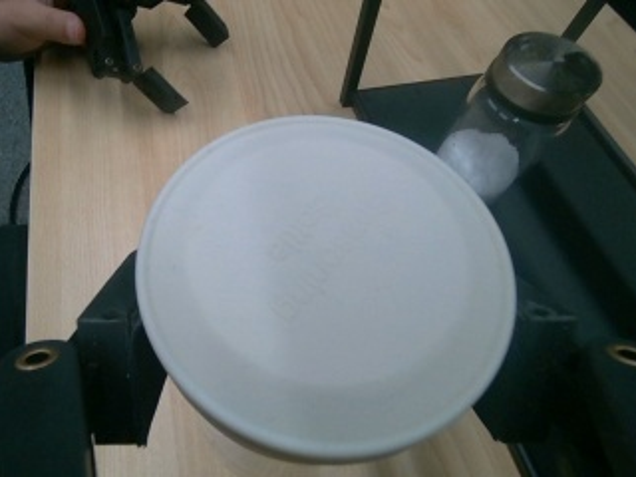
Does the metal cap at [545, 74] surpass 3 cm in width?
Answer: Yes.
